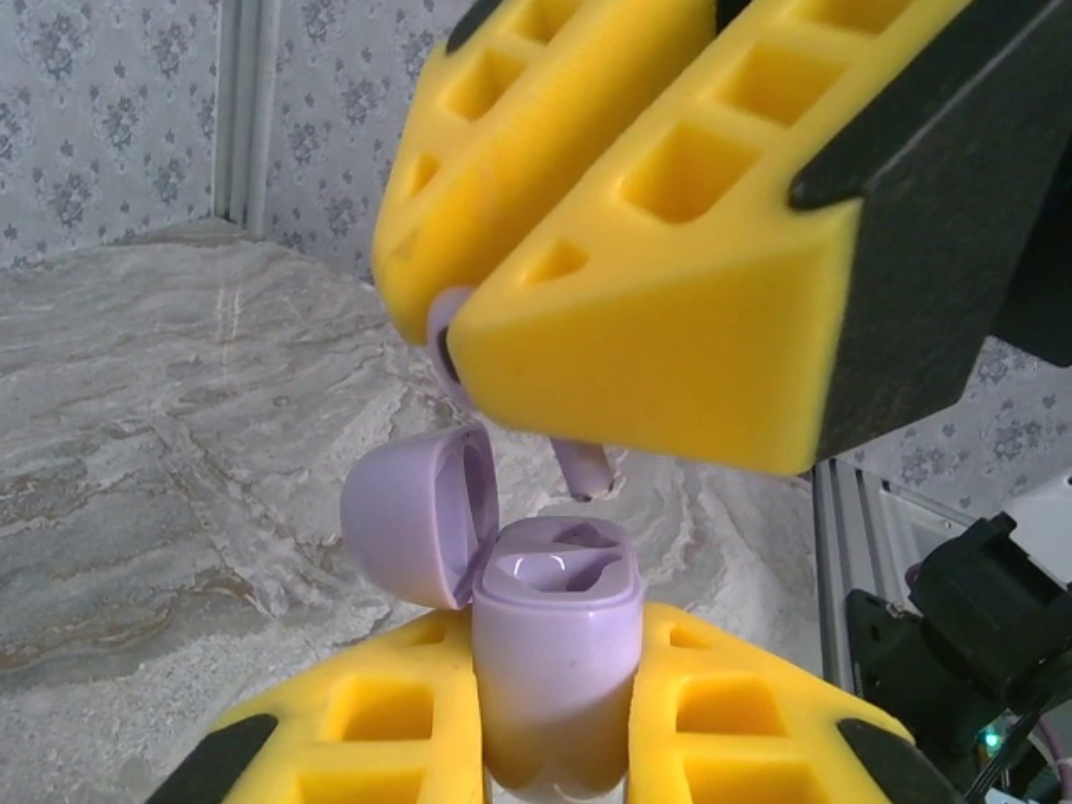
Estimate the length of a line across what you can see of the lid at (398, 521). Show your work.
Actual size ≈ 2.0 cm
Endpoints: (342, 527), (498, 513)
Apparent size = √((498 - 342)² + (527 - 513)²) = 157 px
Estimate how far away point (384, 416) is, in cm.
53.3
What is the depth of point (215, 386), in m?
0.500
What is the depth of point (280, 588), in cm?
37.0
